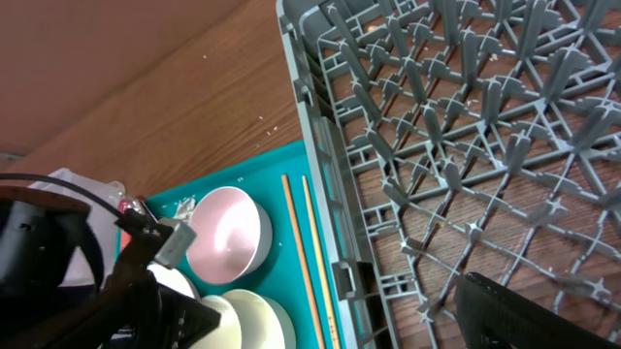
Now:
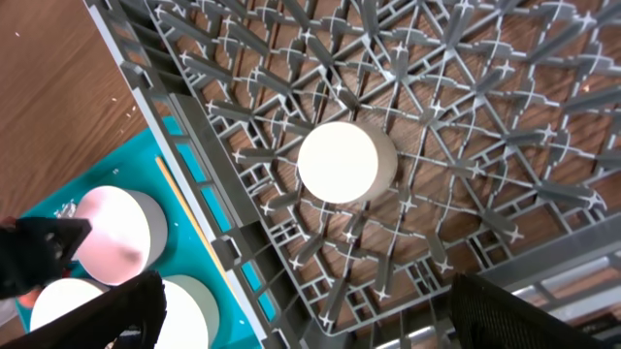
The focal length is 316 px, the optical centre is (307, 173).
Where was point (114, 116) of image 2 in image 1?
[255, 132]
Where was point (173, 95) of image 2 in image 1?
[325, 118]
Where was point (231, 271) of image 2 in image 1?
[345, 302]
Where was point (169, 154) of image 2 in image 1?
[312, 167]
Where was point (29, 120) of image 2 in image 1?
[186, 122]
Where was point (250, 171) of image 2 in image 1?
[376, 209]
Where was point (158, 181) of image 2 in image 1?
[276, 198]
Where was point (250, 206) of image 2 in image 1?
[367, 245]
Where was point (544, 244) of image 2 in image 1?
out of view
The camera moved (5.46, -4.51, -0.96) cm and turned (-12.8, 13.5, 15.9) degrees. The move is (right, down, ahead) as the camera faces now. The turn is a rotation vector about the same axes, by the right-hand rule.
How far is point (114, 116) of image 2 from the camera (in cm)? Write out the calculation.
In image 1: (255, 132)
Lens distortion: small
With the camera's turn undone = (255, 132) rotated by (12.8, -13.5, -15.9) degrees = (148, 81)
Parallax in y = 81 - 116 = -35 px
Pixels from centre = 81 - 173 = -92 px
Depth = (focal length * move down - pixels from centre * move ahead) / parallax = (316 * (-4.51) - (-92) * (-0.96)) / (-35) = (-1425.16 - 88.32) / (-35) = -1513.48 / (-35) = 43.2 cm
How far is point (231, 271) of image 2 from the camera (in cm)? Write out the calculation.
In image 1: (345, 302)
Lens distortion: small
With the camera's turn undone = (345, 302) rotated by (12.8, -13.5, -15.9) degrees = (293, 221)
Parallax in x = 293 - 231 = 62 px
Pixels from centre = 293 - 307 = -14 px
Depth = (focal length * move right - pixels from centre * move ahead) / parallax = (316 * 5.46 - (-14) * (-0.96)) / 62 = (1725.36 - 13.44) / 62 = 1711.92 / 62 = 27.6 cm
